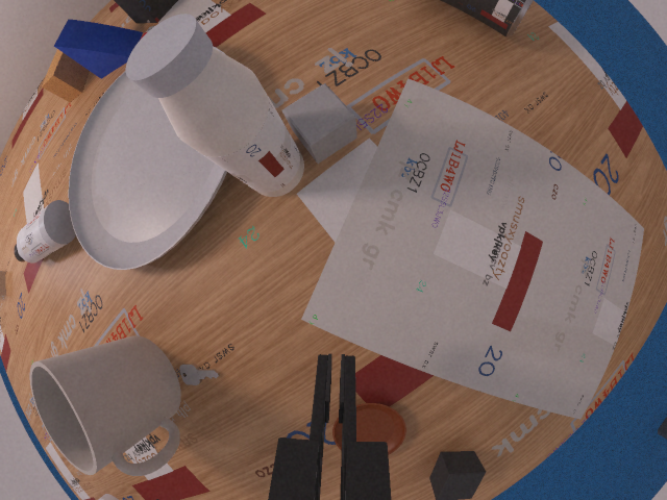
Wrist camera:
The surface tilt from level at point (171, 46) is 0°.
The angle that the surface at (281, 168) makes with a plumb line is 0°.
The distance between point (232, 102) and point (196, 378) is 21cm.
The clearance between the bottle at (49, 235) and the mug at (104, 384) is 13cm.
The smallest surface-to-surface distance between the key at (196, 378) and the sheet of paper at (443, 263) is 9cm.
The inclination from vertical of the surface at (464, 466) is 0°.
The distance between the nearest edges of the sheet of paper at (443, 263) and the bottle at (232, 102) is 4cm.
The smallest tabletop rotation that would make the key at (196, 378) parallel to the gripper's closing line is 12°.
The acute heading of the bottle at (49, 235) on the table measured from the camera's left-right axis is 13°.
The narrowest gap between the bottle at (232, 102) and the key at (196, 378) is 15cm.
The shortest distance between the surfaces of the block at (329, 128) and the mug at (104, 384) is 21cm.
